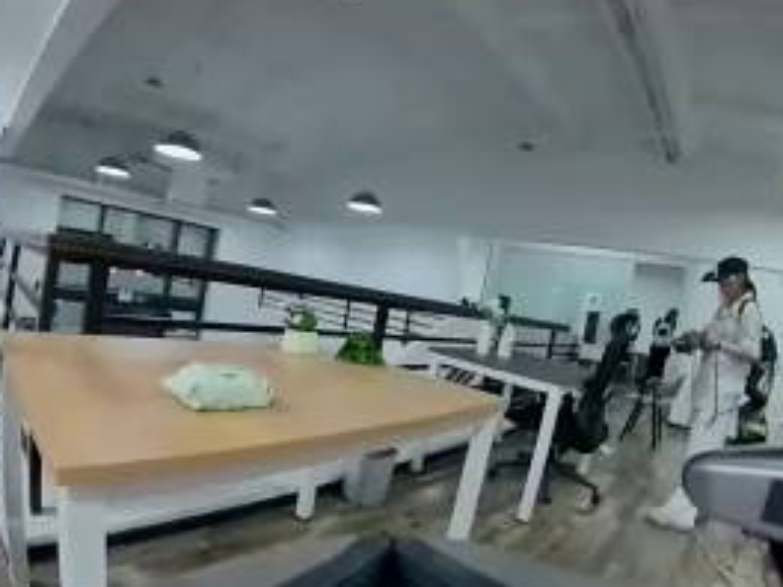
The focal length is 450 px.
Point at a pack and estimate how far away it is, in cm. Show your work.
Location: (220, 389)
Opposite edges: (164, 386), (271, 386)
Apparent size = 271 − 164 = 107 px
Actual size ≈ 19.0 cm
Depth = focal length × actual size ÷ apparent size = 450 × 19.0 ÷ 107 = 79.9 cm
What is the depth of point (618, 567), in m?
1.763
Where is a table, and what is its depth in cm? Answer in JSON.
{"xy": [117, 419], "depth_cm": 60.9}
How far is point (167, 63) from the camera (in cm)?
465.3
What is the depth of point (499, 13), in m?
3.355
